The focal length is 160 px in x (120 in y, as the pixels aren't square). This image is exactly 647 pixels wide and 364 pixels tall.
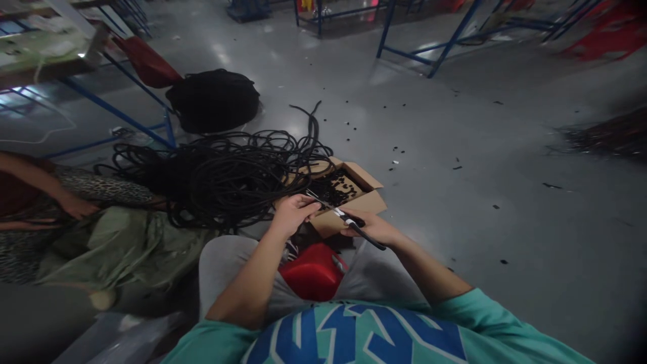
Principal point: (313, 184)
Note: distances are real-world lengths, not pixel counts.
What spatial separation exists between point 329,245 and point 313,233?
0.120 metres

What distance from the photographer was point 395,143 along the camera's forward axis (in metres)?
1.257

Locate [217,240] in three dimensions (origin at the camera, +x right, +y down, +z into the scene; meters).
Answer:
(-0.265, 0.206, 0.442)

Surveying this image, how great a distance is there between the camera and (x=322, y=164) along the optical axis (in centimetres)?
104.5

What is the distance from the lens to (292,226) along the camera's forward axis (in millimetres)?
282

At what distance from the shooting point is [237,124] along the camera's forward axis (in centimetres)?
149.0

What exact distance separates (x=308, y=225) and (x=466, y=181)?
113.4 centimetres

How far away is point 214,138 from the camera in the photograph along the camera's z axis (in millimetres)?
1457

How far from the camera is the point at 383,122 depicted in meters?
1.380

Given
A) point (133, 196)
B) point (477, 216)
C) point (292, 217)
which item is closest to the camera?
point (292, 217)

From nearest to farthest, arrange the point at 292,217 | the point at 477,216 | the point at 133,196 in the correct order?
the point at 292,217 → the point at 133,196 → the point at 477,216

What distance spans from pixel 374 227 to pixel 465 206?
1.091 m

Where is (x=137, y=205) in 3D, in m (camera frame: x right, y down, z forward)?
(-0.999, 0.163, 0.905)

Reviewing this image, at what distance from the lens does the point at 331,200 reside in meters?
0.977

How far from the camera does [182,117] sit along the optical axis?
1.462 meters

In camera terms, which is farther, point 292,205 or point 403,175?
point 403,175

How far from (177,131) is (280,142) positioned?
104.2 cm

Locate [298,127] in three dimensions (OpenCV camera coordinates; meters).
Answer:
(-0.132, -0.658, 1.410)

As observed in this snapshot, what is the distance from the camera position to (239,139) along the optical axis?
4.595 ft

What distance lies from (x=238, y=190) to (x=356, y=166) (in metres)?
0.738

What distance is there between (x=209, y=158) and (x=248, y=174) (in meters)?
0.444

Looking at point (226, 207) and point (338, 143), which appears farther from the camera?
point (338, 143)
